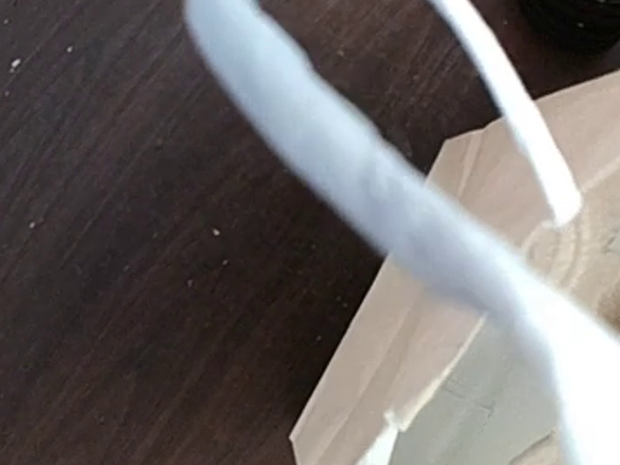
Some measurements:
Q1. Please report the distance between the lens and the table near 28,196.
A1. 420 mm.

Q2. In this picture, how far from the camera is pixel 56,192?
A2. 416 mm.

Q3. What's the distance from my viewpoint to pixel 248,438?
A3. 373 mm.

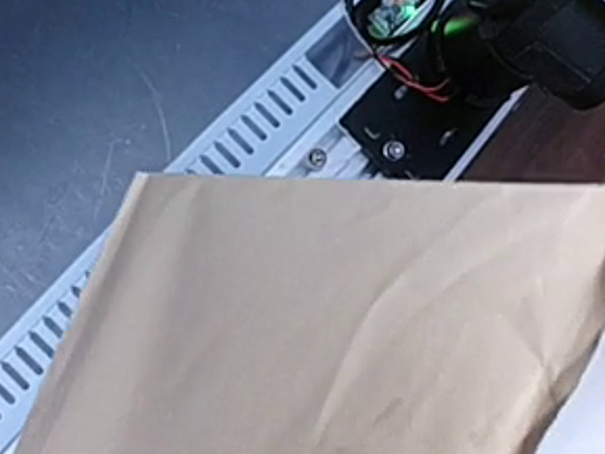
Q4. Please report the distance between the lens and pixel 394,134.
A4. 417 mm.

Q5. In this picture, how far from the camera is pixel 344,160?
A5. 409 mm.

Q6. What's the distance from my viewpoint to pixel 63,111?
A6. 362 mm.

